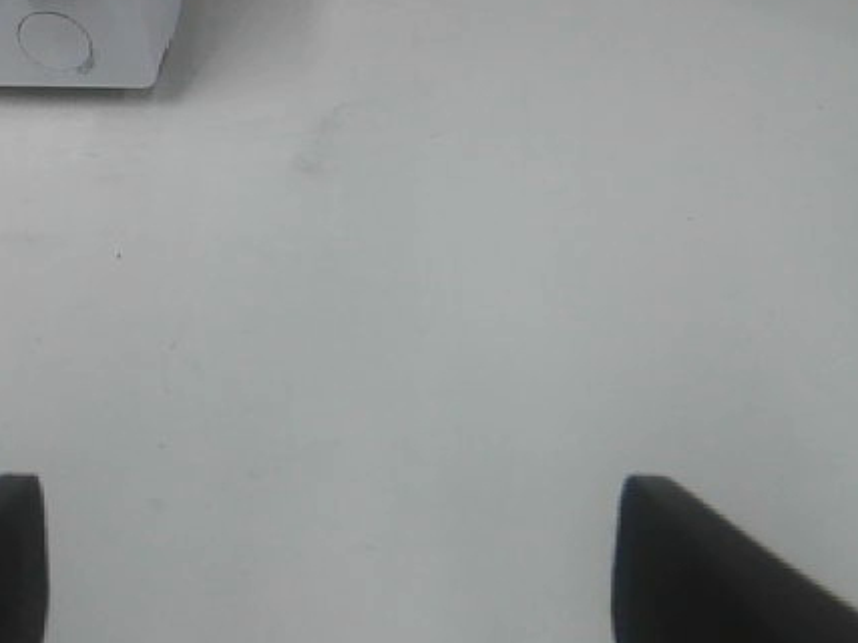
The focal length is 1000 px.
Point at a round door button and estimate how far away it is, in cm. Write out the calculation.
Position in the image: (55, 41)
Edge pixels: (21, 42), (89, 42)
Size in pixels = 89 - 21 = 68 px
True size: about 3.4 cm
Depth = focal length * true size / size in pixels = 1000 * 3.4 / 68 = 50.0 cm
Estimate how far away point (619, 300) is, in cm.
43.9
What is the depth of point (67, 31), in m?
0.491
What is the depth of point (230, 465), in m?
0.392
